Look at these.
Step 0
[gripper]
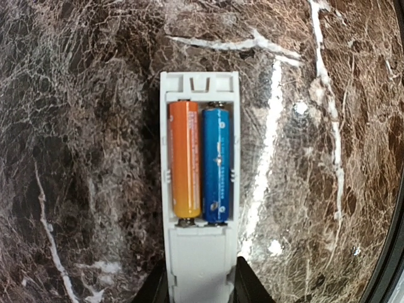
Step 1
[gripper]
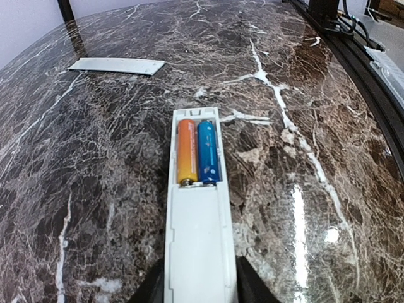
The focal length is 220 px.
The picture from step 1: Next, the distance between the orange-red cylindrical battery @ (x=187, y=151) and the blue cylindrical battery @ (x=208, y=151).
1.1 centimetres.
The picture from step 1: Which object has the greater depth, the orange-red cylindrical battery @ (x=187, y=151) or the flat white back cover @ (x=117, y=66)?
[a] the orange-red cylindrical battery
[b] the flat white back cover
b
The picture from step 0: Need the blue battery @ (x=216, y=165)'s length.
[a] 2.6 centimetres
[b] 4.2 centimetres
b
